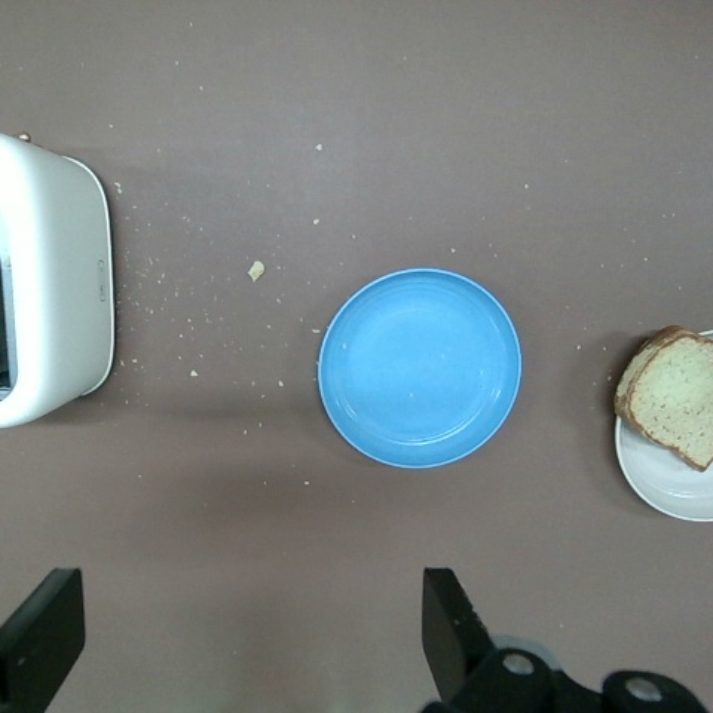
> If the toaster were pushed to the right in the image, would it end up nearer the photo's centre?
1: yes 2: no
1
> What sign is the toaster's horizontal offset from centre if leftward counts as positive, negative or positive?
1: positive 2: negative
1
